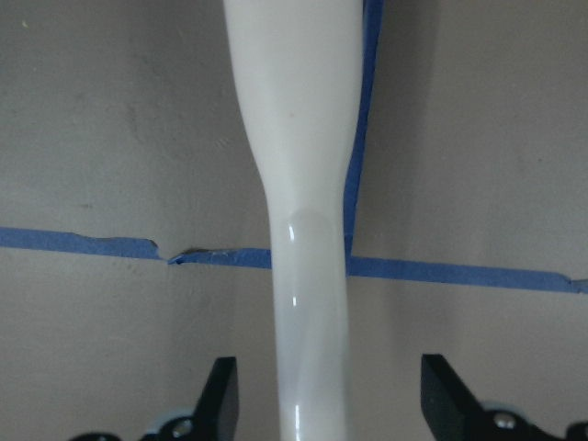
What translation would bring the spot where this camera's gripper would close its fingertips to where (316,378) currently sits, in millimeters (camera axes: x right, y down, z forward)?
(-6, -10, -32)

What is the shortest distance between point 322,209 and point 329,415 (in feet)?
0.208

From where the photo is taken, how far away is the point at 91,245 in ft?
0.645

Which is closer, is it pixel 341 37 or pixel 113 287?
pixel 341 37

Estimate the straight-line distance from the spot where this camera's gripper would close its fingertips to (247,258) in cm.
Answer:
6.5

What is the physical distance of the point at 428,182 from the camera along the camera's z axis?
18.4cm

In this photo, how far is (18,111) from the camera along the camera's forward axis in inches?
6.96

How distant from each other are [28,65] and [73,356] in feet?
0.461

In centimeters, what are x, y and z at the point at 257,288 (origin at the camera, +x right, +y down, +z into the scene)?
(-1.8, 3.2, 20.3)

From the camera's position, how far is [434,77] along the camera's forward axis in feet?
0.555

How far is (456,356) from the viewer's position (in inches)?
8.40

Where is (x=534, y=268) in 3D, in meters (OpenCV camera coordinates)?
(0.110, 0.022, 0.196)

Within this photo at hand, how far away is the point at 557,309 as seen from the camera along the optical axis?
0.667ft

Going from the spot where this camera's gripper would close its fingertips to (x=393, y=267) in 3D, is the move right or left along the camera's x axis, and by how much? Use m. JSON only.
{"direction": "right", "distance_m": 0.033}

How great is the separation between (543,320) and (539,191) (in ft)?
0.216

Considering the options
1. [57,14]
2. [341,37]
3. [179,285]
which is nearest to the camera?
[341,37]

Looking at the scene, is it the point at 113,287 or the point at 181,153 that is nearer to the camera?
the point at 181,153

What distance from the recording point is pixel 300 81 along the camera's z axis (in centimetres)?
11.9

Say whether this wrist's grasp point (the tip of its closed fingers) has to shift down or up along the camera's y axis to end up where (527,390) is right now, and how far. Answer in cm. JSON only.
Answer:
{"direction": "down", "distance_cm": 3.0}

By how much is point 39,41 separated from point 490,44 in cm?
17.6

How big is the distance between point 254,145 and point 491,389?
0.599ft

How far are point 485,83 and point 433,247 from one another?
72 millimetres

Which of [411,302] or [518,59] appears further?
[411,302]

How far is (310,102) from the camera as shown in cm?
12.1

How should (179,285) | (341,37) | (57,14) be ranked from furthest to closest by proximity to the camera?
(179,285)
(57,14)
(341,37)

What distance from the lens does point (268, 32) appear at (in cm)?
11.6

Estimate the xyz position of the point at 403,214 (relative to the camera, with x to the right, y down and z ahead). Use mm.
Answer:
(48, -3, 189)
